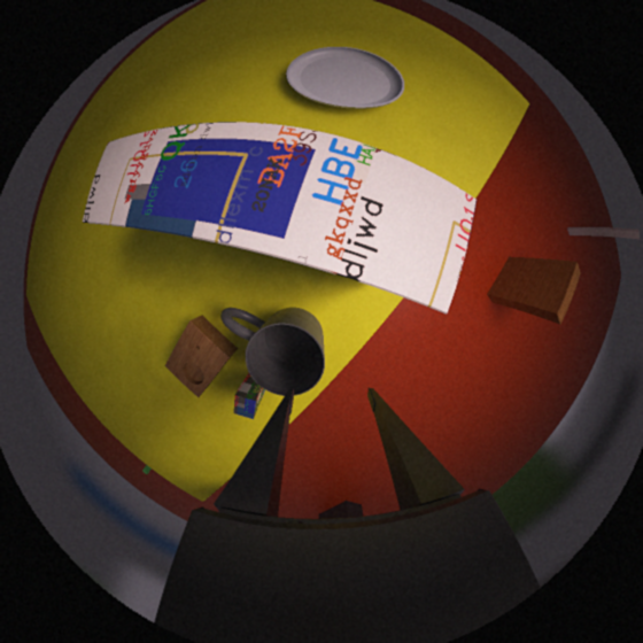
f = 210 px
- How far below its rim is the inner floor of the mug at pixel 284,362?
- roughly 3 inches
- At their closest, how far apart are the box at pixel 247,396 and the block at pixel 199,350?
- roughly 1 inch
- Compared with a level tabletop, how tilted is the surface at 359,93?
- roughly 0 deg
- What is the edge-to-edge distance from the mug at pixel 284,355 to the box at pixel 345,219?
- roughly 2 inches
